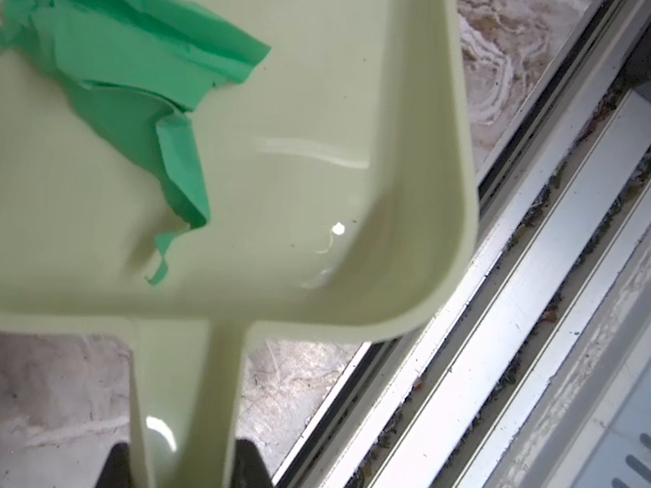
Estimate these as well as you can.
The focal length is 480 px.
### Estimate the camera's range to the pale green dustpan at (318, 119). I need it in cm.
Around 12.6 centimetres.

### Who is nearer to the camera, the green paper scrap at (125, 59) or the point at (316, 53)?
The green paper scrap at (125, 59) is closer.

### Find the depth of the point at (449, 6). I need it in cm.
Estimated at 12.8 centimetres.

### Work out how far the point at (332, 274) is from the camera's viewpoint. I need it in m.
About 0.124 metres from the camera.

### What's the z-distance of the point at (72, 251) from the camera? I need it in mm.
The depth is 100 millimetres.

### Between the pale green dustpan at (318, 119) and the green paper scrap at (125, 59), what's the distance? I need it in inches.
Roughly 2.0 inches in a straight line.

